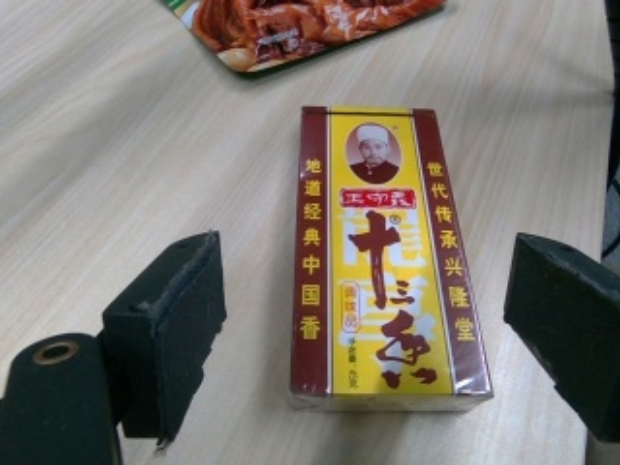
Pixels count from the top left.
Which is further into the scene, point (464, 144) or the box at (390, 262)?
point (464, 144)
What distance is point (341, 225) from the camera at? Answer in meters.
0.147 m
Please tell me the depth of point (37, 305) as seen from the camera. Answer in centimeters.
15.7 cm
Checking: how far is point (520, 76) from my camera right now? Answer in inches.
9.1 in
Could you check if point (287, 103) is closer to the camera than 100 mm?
no
